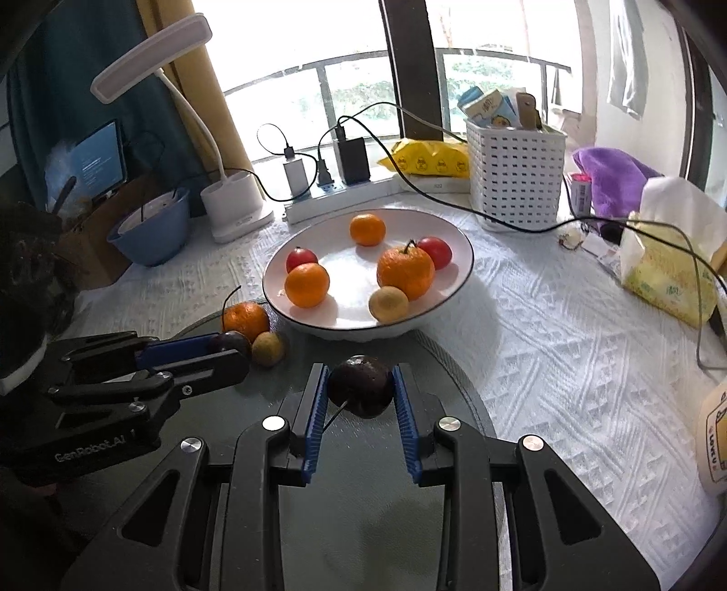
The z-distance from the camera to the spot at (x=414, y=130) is 0.40 metres.
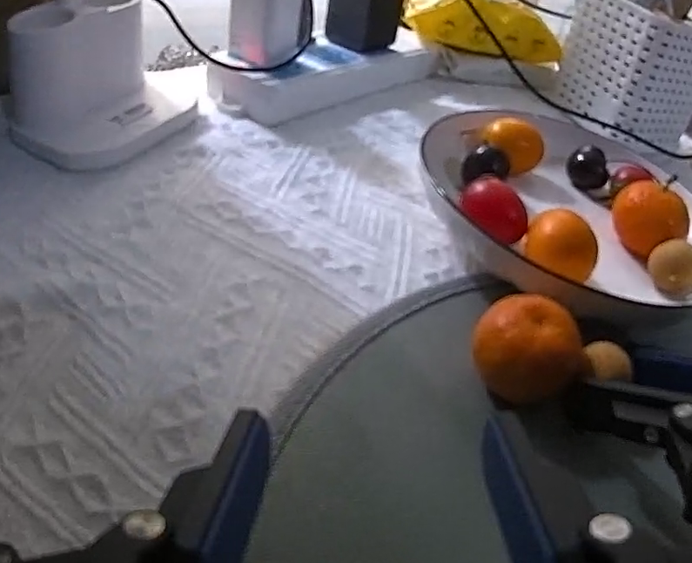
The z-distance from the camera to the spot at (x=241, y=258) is 0.22 metres.
